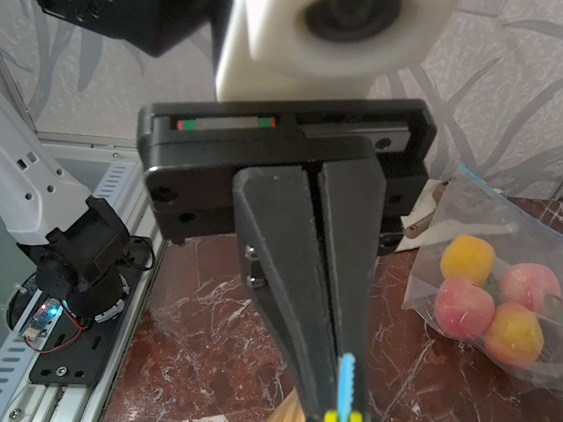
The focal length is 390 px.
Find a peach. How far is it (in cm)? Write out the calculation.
Position in the image: (464, 304)
Opposite edges: (450, 336), (474, 284)
Apparent size = √((474 - 450)² + (336 - 284)²) = 57 px
Actual size ≈ 6.8 cm
Depth = focal length · actual size / apparent size = 390 · 6.8 / 57 = 46.5 cm
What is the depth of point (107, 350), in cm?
44.7
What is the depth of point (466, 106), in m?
0.673
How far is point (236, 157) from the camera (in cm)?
11.5
